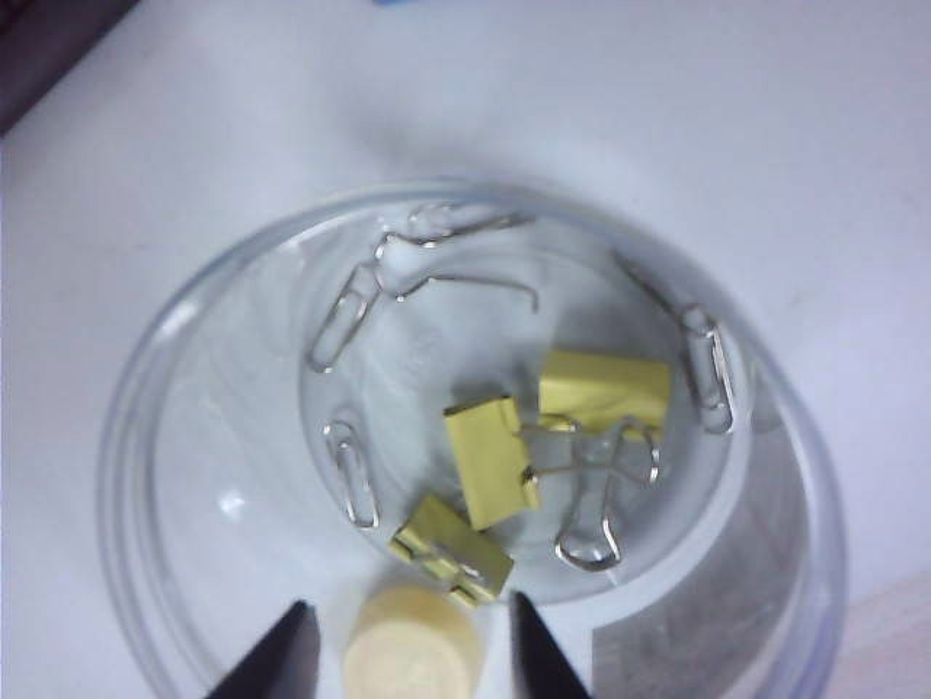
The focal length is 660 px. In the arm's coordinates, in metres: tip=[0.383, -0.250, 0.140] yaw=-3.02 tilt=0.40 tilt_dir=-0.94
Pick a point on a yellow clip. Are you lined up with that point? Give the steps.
Yellow clip: at (434, 539)
Where the gripper would land: (476, 501)
Error right in the image ~ -0.011 m
Error up in the image ~ -0.012 m
Image right, in the arm's axes = (cos(yaw), sin(yaw)) = (cos(-3.02), sin(-3.02)) = (-0.993, -0.121)
Image up, in the arm's axes = (-sin(yaw), cos(yaw)) = (0.121, -0.993)
Move = error right * image right + error up * image up = -0.011 * (-0.993, -0.121) + (-0.012) * (0.121, -0.993) = (0.009, 0.013) m
Target = tip + move = (0.383, -0.250) + (0.009, 0.013) = (0.392, -0.237) m
Distance to move = sqrt(0.009**2 + 0.013**2) = 0.016 m
Lined up (within 0.02 m)? 0.016 < 0.02, so yes
